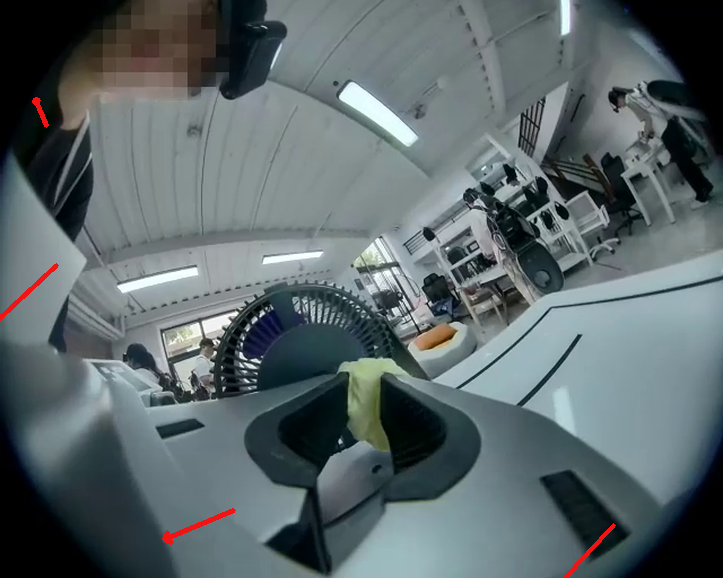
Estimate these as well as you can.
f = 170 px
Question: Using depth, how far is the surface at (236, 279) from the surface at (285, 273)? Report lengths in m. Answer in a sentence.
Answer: The estimated distance from the surface at (285, 273) to the surface at (236, 279) is 1.24 metres.

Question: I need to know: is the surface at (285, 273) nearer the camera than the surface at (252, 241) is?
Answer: No

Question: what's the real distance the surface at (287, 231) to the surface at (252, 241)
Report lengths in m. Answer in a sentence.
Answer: The actual distance between the surface at (287, 231) and the surface at (252, 241) is close to 0.65 metres.

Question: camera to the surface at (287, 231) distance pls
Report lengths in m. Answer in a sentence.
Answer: In camera coordinates, the surface at (287, 231) has a depth of 2.73 metres.

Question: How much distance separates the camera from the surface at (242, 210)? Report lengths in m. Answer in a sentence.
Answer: In this image, the depth of the surface at (242, 210) is roughly 1.88 metres.

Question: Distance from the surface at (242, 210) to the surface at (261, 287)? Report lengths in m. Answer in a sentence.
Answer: The surface at (261, 287) and the surface at (242, 210) sit about 2.45 metres from each other.

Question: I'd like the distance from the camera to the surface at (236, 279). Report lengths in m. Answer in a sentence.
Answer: Along the camera's viewing axis, the surface at (236, 279) is 3.18 metres out.

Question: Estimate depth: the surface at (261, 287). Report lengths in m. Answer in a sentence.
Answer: The depth of the surface at (261, 287) is 3.90 metres.

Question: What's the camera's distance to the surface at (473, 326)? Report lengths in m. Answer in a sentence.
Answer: The camera sees the surface at (473, 326) at a depth of 2.42 metres.

